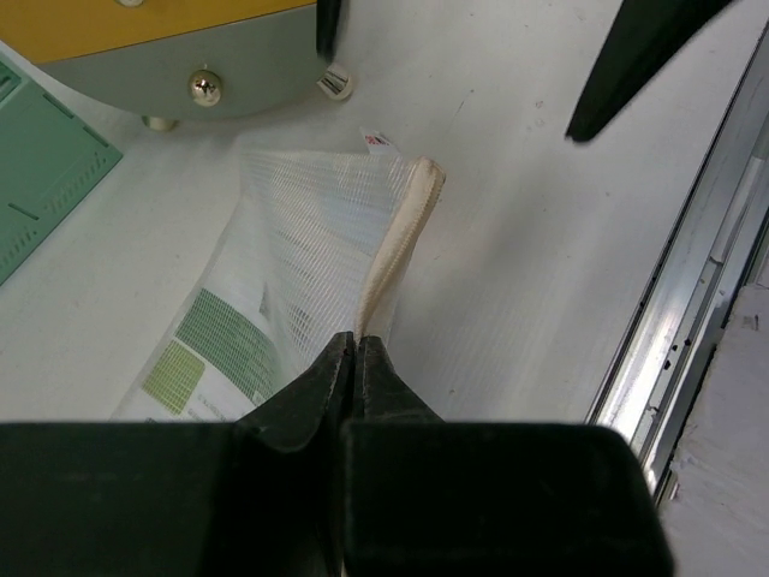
**Check whether the width of the metal ball knob at [204, 83] is under 4.5 cm. Yes or no?**
yes

**Depth to the metal ball knob at [204, 83], please. I need it in centimetres. Just the number.**
31.3

